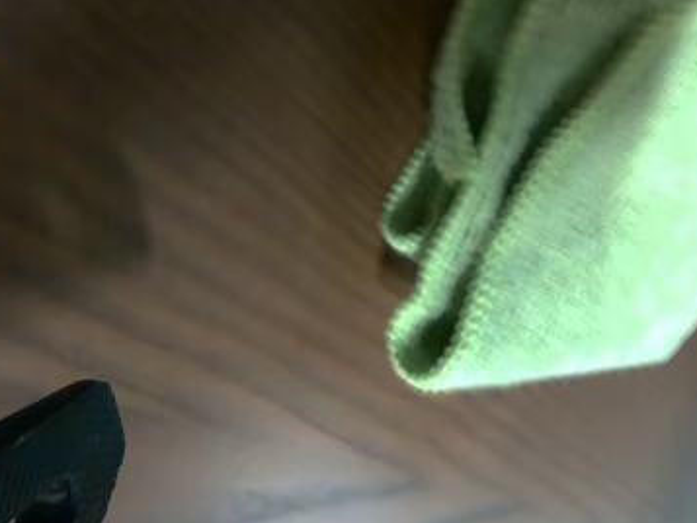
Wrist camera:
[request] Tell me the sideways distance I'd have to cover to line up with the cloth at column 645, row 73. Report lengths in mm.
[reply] 47 millimetres to the right
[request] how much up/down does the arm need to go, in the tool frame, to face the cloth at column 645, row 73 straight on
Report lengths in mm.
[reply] 37 millimetres up
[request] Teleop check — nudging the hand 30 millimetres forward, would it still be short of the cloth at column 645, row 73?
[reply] Yes
